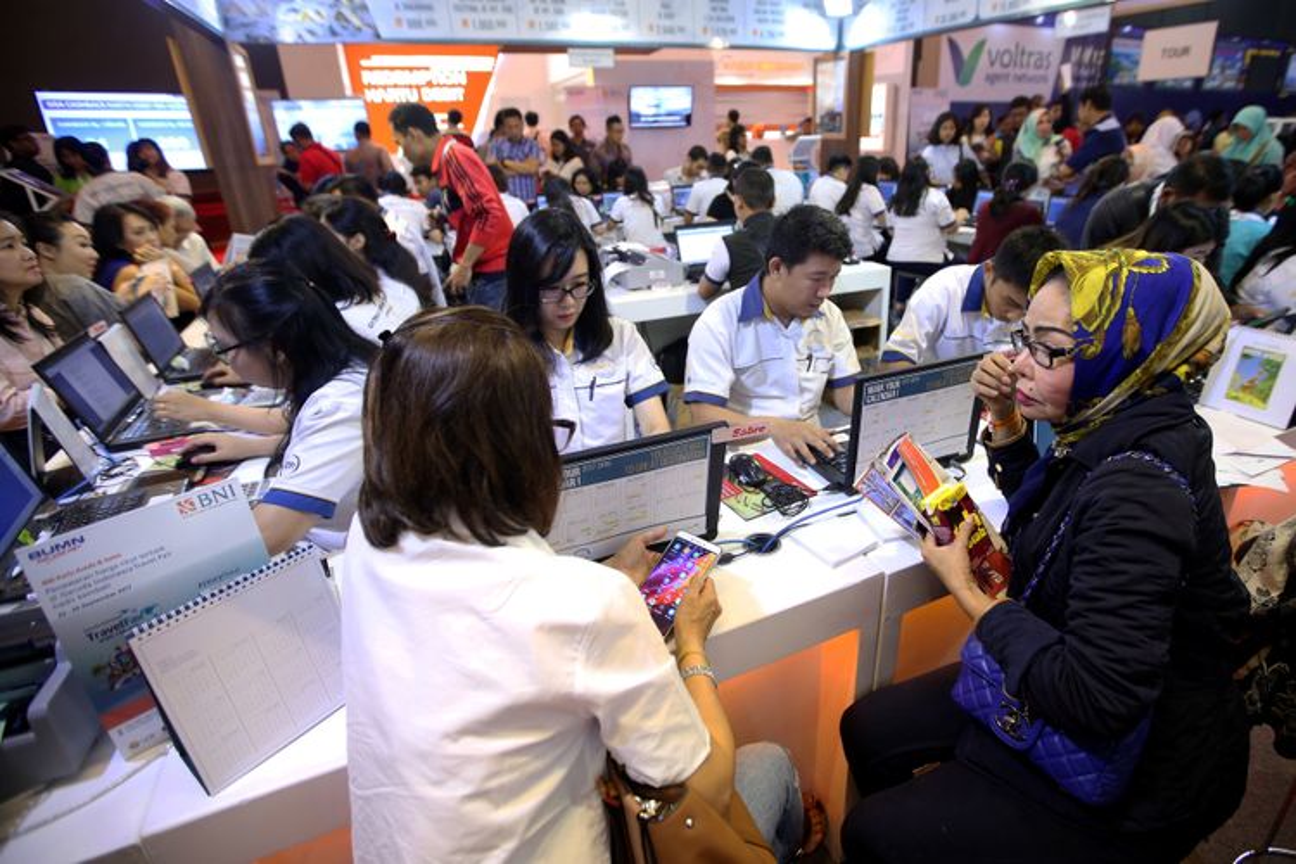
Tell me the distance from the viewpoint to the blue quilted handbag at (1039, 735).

It's about 3.7ft away.

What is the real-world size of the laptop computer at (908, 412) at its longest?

I'd guess 1.2ft.

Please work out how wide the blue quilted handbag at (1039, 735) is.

About 0.9ft across.

